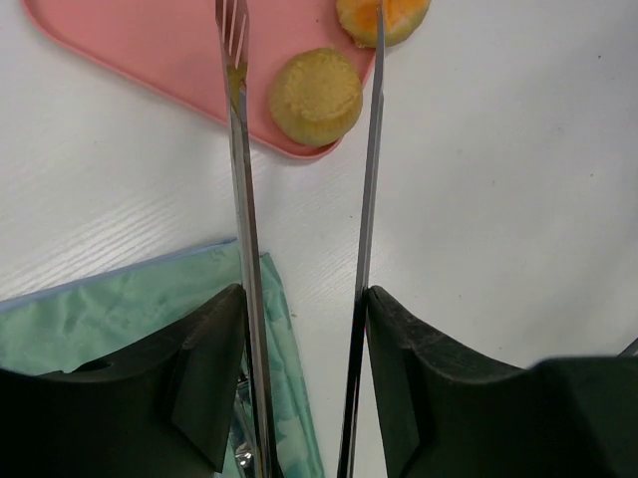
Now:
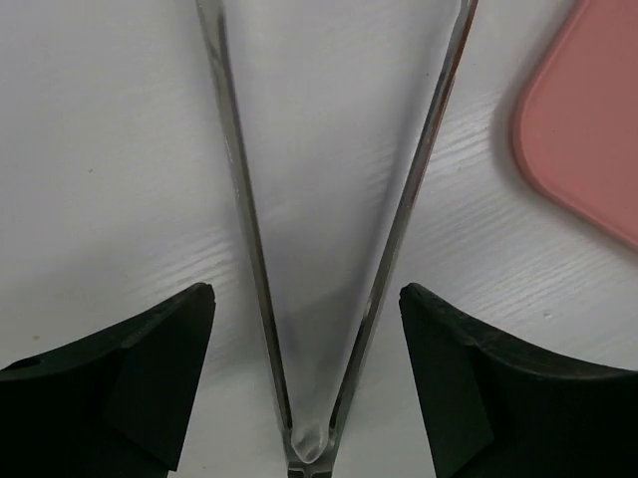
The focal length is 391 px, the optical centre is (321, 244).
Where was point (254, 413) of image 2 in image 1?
out of view
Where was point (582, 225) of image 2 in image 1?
[106, 74]
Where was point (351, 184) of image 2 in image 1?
out of view
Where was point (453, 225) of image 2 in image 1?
out of view
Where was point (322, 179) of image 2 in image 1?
out of view
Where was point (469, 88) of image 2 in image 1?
out of view
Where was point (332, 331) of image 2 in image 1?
out of view
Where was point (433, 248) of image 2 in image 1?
out of view
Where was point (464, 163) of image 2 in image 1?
out of view
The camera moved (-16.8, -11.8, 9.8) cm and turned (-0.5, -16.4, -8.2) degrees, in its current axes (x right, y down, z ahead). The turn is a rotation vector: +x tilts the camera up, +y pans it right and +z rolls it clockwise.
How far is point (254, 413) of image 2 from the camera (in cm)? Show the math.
Same point in image 1: out of view, so can't triangulate
Depth ≈ 18.7 cm
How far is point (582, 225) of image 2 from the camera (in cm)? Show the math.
Same point in image 1: (106, 74)
Lens distortion: small
With the camera's turn undone = (106, 74) rotated by (0.5, 16.4, 8.2) degrees = (257, 68)
Disparity in x = 257 − 582 = -325 px
Pixels from centre = 257 − 321 = -64 px
Depth = (focal length × move right − pixels from centre × move ahead) / disparity = (391 × (-16.8) − (-64) × 9.8) / (-325) = (-6568.8 − (-627.2)) / (-325) = -5941.6 / (-325) = 18.3 cm
